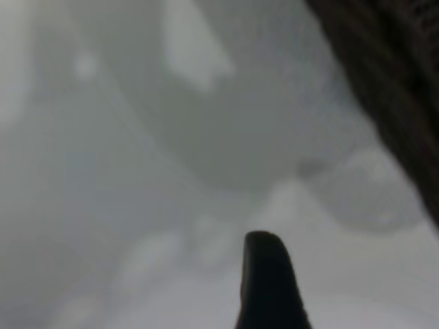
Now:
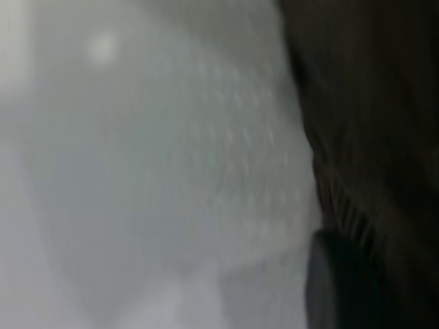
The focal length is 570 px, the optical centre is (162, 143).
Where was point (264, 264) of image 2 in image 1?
[310, 109]
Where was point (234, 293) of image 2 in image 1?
[289, 137]
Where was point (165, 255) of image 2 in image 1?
[227, 110]
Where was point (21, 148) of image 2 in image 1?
[101, 32]
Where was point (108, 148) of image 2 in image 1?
[169, 24]
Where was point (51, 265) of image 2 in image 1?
[138, 128]
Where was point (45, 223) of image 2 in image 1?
[128, 93]
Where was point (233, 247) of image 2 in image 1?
[282, 97]
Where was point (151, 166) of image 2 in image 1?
[205, 36]
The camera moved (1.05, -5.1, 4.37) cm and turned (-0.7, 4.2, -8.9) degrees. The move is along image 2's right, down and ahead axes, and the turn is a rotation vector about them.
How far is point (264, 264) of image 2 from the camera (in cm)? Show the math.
Same point in image 1: (310, 109)
Lens distortion: small
Corrected for the turn = (310, 109) rotated by (0.7, -4.2, 8.9) degrees = (270, 122)
Parallax in y = 122 - 264 = -142 px
Pixels from centre = 122 - 143 = -21 px
Depth = (focal length * move down - pixels from centre * move ahead) / parallax = (570 * (-5.1) - (-21) * 4.37) / (-142) = (-2907 - (-91.77)) / (-142) = -2815.23 / (-142) = 19.8 cm
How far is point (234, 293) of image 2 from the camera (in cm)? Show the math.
Same point in image 1: (289, 137)
Lens distortion: small
Corrected for the turn = (289, 137) rotated by (0.7, -4.2, 8.9) degrees = (246, 146)
Parallax in y = 146 - 293 = -147 px
Pixels from centre = 146 - 143 = 3 px
Depth = (focal length * move down - pixels from centre * move ahead) / parallax = (570 * (-5.1) - 3 * 4.37) / (-147) = (-2907 - 13.11) / (-147) = -2920.11 / (-147) = 19.9 cm
